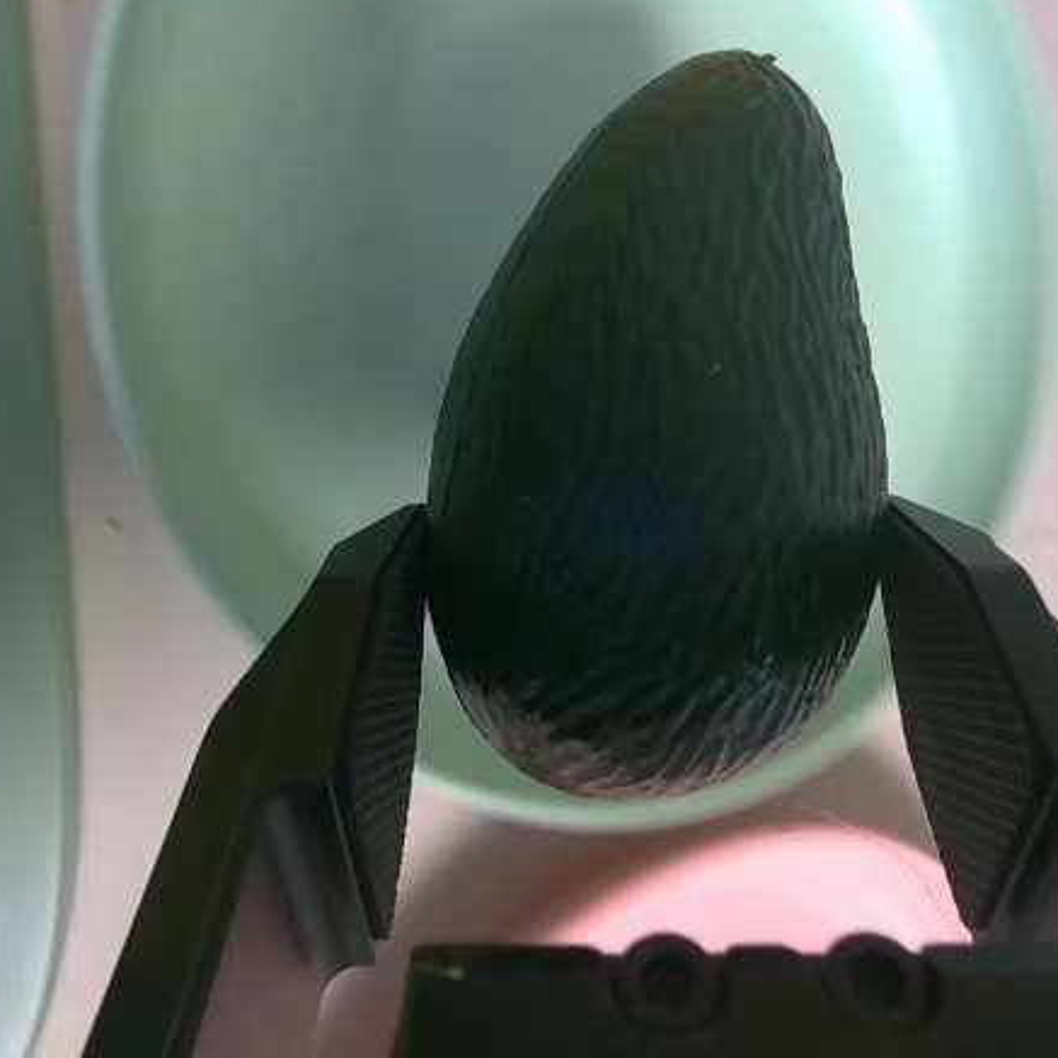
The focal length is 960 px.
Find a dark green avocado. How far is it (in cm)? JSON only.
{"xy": [654, 490], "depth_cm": 9.6}
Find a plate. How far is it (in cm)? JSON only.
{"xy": [342, 88], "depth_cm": 14.6}
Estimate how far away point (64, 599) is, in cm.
13.6
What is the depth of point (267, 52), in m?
0.140
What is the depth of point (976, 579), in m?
0.097
